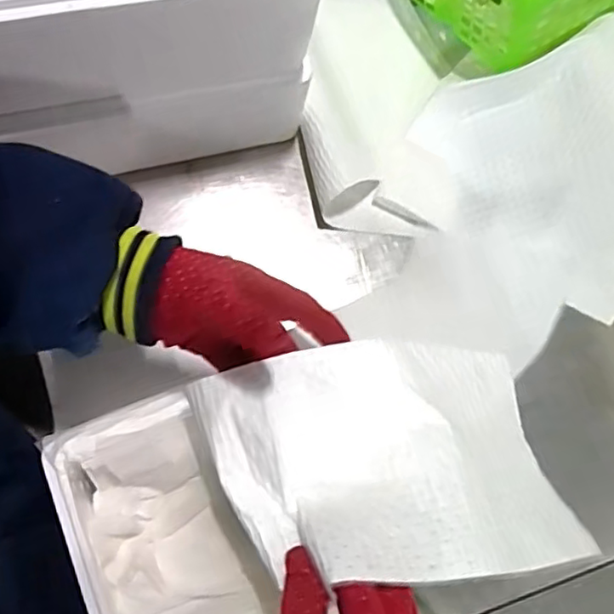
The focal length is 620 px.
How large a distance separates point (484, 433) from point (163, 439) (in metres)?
0.223

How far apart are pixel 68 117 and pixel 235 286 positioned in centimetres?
24.5

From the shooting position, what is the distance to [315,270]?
0.607 m

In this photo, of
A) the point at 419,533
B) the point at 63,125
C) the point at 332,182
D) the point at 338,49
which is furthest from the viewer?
the point at 338,49

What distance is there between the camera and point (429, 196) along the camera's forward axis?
0.638m

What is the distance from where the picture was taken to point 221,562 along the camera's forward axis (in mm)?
445

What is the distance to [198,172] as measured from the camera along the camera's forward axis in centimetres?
61.5

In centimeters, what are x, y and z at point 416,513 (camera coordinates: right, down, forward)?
(6.0, 11.8, 37.0)

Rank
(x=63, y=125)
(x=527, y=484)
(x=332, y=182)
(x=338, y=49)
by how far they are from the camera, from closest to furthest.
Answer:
(x=527, y=484), (x=63, y=125), (x=332, y=182), (x=338, y=49)

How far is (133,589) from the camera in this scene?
42.9 centimetres

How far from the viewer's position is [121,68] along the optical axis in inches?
17.61

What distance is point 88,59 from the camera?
42.4 cm

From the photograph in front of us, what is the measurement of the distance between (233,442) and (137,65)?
28.5 cm

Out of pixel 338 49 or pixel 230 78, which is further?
pixel 338 49

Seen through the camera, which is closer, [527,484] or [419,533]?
[419,533]

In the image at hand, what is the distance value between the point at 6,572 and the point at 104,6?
36.0 cm

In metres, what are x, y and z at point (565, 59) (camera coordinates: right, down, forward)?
(0.234, -0.229, 0.590)

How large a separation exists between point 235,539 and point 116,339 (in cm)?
21.3

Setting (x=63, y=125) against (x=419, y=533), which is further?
(x=63, y=125)

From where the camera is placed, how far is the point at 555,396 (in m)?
0.612

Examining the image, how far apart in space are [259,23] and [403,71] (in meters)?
0.258

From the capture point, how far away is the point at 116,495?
45.7cm

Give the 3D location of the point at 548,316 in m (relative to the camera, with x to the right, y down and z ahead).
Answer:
(0.193, 0.007, 0.530)
